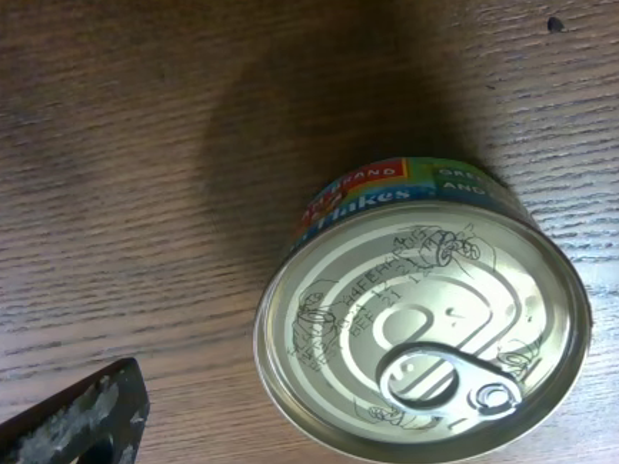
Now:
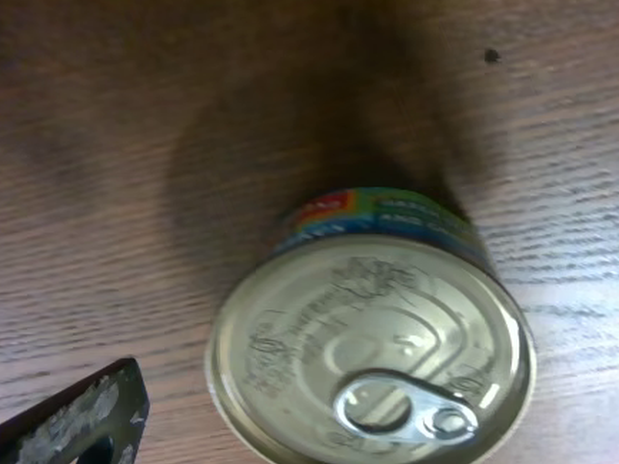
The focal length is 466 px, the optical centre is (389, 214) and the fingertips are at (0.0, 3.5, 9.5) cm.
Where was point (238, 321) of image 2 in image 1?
[288, 291]
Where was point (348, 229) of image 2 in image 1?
[413, 195]
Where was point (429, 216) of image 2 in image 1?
[487, 186]
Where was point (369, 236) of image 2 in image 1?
[437, 203]
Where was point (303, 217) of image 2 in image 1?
[357, 184]
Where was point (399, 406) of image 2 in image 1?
[445, 380]
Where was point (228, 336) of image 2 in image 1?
[276, 306]
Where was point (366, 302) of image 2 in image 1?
[424, 272]
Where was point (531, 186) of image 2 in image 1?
[579, 162]
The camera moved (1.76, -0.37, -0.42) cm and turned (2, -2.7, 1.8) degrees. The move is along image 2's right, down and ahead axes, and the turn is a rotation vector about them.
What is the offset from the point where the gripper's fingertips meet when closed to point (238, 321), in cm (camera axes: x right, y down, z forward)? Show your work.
Same point in image 1: (288, 291)
Lens distortion: small
Without the rotation = (288, 291) rotated by (-2, 2.7, -1.8) degrees = (313, 310)
Shift in x = 313 − 238 = 75 px
Pixels from centre = 313 − 389 = -76 px
Depth = (focal length × move right − pixels from centre × move ahead) ÷ shift = (466 × 1.76 − (-76) × (-0.42)) ÷ 75 = (820.16 − 31.92) ÷ 75 = 788.24 ÷ 75 = 10.5 cm
Right of the camera = (x − centre x) × depth ÷ focal length = (238 − 389) × 10.5 ÷ 466 = -3.4 cm
Down from the camera = (y − centre y) × depth ÷ focal length = (321 − 214) × 10.5 ÷ 466 = 2.4 cm
Offset = (right, down, depth) − fingertips = (-3.4, 2.4, 10.5) − (0.0, 3.5, 9.5) = (-3.4, -1.1, 1.0) cm
If I closed now, would that point be between the fingertips? maybe
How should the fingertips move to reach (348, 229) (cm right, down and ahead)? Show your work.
Same point in image 1: (413, 195)
Lens distortion: small
Without the rotation = (413, 195) rotated by (-2, 2.7, -1.8) degrees = (435, 210)
Shift in x = 435 − 348 = 87 px
Pixels from centre = 435 − 389 = 46 px
Depth = (focal length × move right − pixels from centre × move ahead) ÷ shift = (466 × 1.76 − 46 × (-0.42)) ÷ 87 = (820.16 − (-19.32)) ÷ 87 = 839.48 ÷ 87 = 9.6 cm
Right of the camera = (x − centre x) × depth ÷ focal length = (348 − 389) × 9.6 ÷ 466 = -0.8 cm
Down from the camera = (y − centre y) × depth ÷ focal length = (229 − 214) × 9.6 ÷ 466 = 0.3 cm
Offset = (right, down, depth) − fingertips = (-0.8, 0.3, 9.6) − (0.0, 3.5, 9.5) = (-0.8, -3.2, 0.1) cm
If I closed now, would that point be between the fingertips? no
